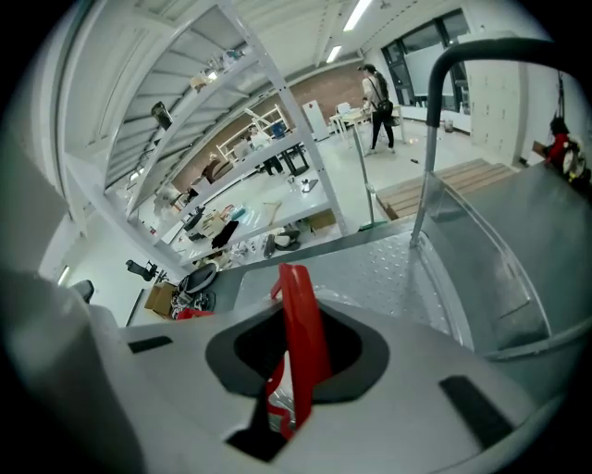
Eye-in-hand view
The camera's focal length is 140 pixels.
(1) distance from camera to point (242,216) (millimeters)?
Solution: 1290
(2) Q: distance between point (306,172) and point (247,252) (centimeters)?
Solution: 218.0
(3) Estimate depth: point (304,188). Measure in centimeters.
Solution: 106.1
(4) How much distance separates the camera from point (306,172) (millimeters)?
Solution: 2902
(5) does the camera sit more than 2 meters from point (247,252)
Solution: No
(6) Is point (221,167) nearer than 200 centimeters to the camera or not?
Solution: Yes
